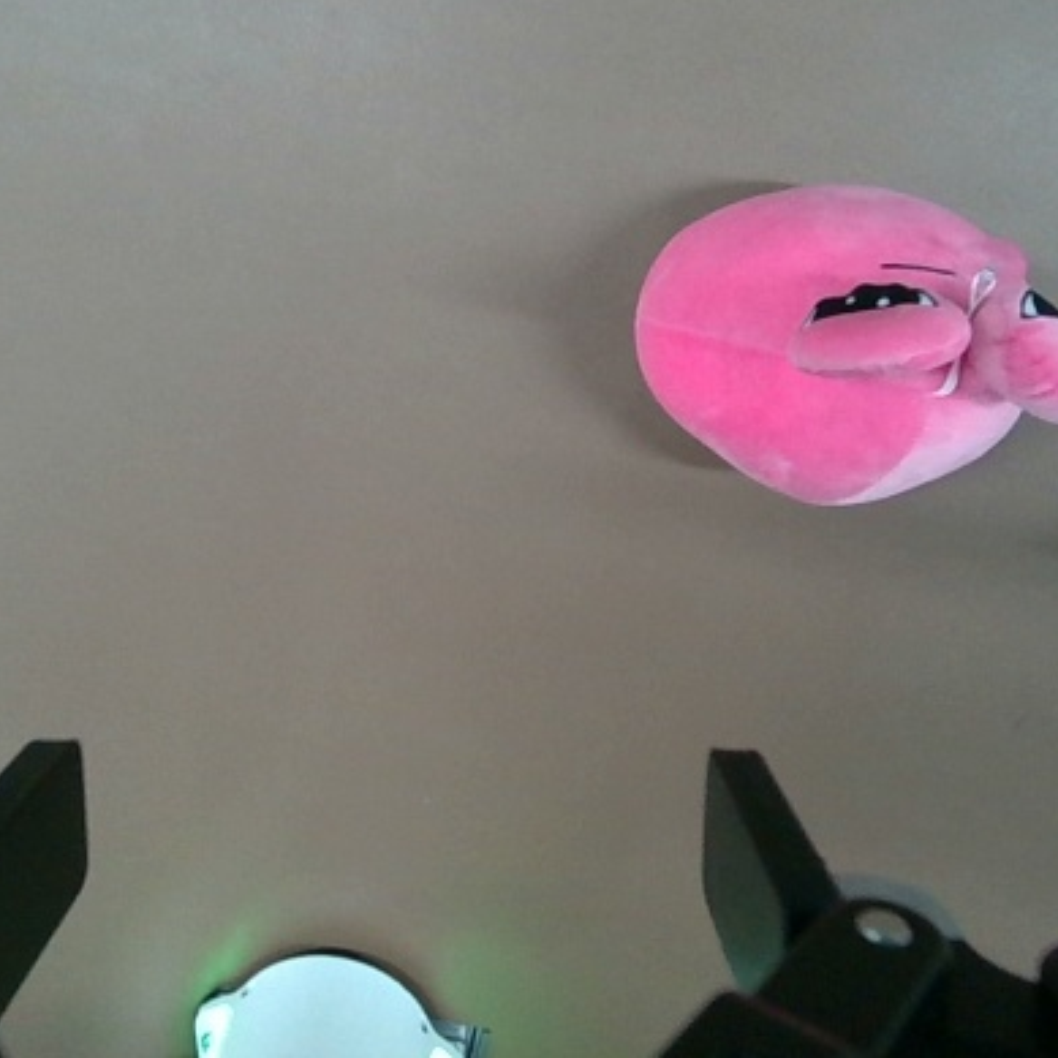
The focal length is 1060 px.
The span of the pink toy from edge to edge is 6.4 inches.
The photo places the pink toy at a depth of 15.6 inches.
